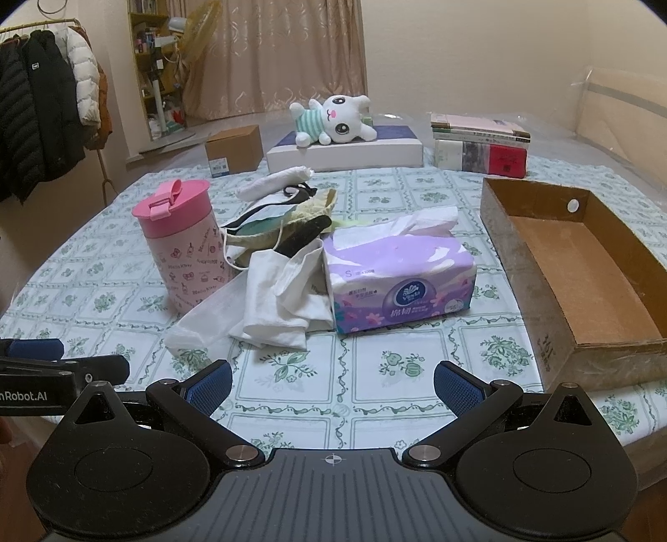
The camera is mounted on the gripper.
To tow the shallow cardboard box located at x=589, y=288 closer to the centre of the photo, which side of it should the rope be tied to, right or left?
Left
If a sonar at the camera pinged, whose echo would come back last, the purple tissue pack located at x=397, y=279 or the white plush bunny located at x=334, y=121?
The white plush bunny
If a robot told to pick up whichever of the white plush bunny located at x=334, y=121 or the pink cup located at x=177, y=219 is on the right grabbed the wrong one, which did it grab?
The pink cup
